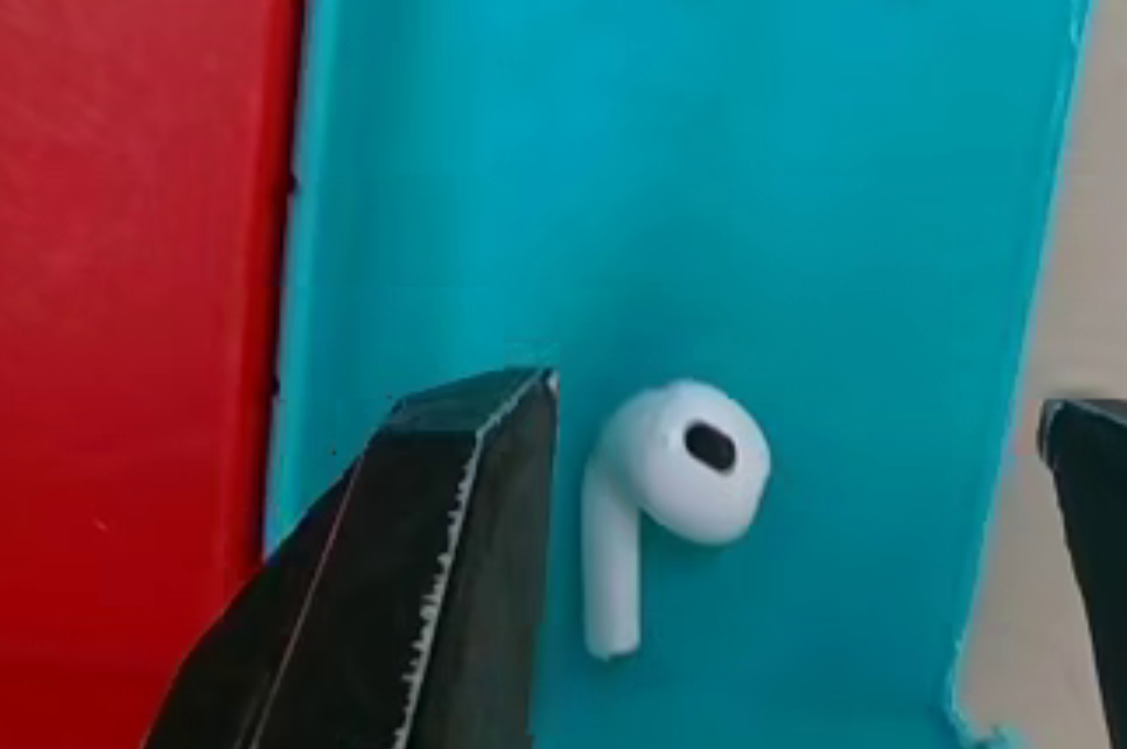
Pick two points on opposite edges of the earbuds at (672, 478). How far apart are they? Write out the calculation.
Physical size ≈ 2.4 cm
Edge pixels: (586, 573), (740, 406)
Apparent size = √((740 - 586)² + (573 - 406)²) = 227 px
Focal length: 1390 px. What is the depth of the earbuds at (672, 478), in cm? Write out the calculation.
Distance = focal length × physical size / apparent size = 1390 × 2.4 / 227 = 14.7 cm
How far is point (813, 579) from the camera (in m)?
0.15
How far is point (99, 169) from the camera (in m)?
0.13
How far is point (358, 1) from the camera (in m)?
0.13
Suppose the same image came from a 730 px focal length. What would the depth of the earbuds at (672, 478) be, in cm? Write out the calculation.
Distance = focal length × physical size / apparent size = 730 × 2.4 / 227 = 7.7 cm
